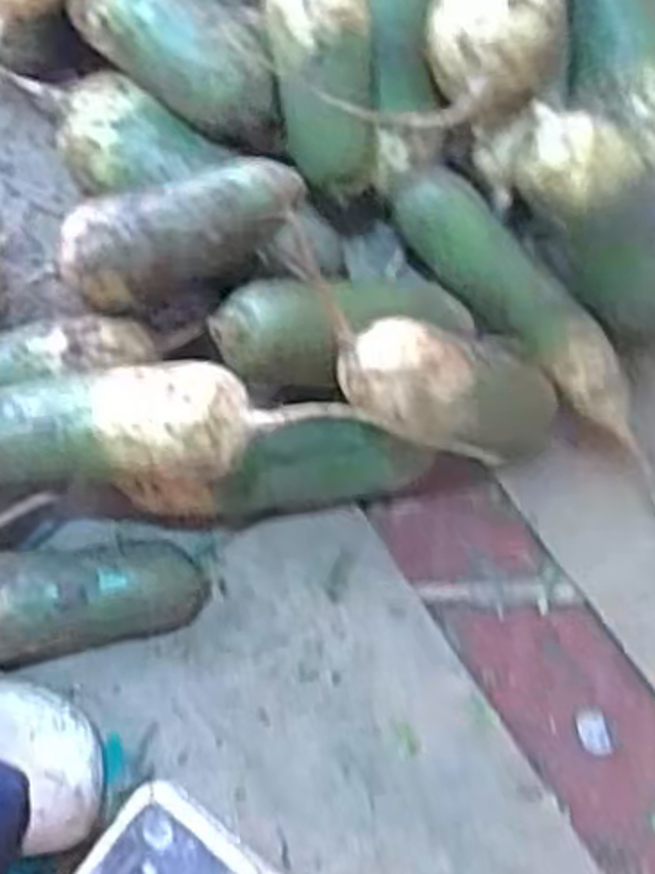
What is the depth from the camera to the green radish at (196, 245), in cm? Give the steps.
Edge pixels: (56, 261), (306, 195)
Real size across the view ≈ 14.7 cm
Apparent size = sqrt((306 - 56)^2 + (261 - 195)^2) = 259 px
Focal length ≈ 1130 px
Depth = focal length * real size / apparent size = 1130 * 14.7 / 259 = 64.1 cm
